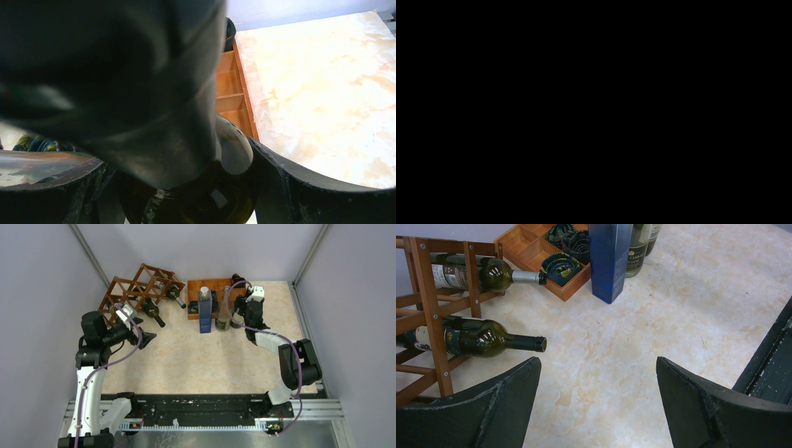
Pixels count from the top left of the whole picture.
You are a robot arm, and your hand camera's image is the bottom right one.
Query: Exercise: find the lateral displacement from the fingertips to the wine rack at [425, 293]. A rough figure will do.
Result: left by 26 cm
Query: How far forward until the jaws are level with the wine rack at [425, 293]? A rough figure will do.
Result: 16 cm
